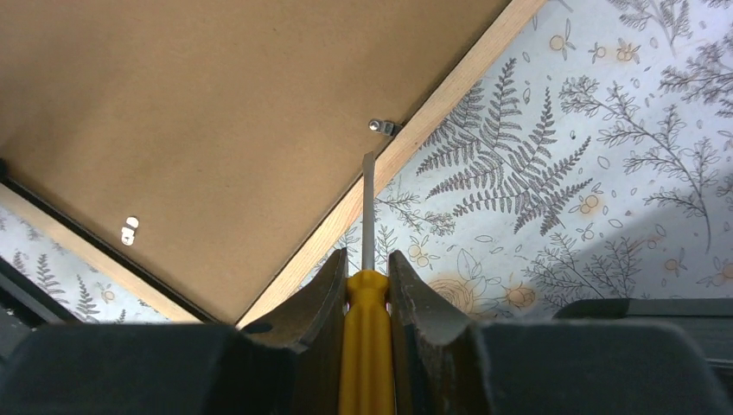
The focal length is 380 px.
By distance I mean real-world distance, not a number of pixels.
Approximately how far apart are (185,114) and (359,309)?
0.630 ft

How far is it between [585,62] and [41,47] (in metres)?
0.34

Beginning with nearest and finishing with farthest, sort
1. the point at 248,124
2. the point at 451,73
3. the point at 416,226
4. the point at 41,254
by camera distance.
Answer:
the point at 451,73 → the point at 248,124 → the point at 416,226 → the point at 41,254

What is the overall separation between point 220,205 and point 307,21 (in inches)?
5.14

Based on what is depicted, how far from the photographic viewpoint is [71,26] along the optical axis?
0.22 metres

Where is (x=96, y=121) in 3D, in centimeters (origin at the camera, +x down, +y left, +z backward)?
(-5.9, 17.8, -24.1)

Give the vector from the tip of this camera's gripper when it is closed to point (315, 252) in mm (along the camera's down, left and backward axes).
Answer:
(9, 36, -107)

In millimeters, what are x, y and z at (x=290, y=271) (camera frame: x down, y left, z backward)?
(41, 55, -261)

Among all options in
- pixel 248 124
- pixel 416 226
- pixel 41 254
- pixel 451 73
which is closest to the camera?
pixel 451 73

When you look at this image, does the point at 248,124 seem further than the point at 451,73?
Yes

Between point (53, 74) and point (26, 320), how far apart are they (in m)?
0.21

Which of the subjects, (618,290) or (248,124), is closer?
(248,124)

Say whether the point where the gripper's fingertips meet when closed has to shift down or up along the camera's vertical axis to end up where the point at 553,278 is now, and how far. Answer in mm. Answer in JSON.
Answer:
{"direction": "down", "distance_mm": 30}

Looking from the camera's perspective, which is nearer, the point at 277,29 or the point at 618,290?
the point at 277,29

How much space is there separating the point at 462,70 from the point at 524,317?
0.19m

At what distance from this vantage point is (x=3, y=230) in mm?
280

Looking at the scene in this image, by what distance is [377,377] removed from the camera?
0.10m

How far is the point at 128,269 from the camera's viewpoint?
0.866 feet

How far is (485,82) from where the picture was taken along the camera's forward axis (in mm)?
233

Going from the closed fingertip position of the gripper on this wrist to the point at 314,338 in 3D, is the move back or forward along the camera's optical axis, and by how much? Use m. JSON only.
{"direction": "back", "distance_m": 0.086}

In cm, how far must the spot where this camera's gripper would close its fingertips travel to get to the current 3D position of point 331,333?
7.3

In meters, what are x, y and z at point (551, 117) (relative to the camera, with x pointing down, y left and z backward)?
(-0.060, -0.116, -0.237)

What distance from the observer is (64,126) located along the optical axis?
0.796ft

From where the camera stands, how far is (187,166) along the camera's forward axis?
0.25m

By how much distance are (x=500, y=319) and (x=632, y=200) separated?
12.3 centimetres

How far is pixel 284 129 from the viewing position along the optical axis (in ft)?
0.78

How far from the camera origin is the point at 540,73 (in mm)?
230
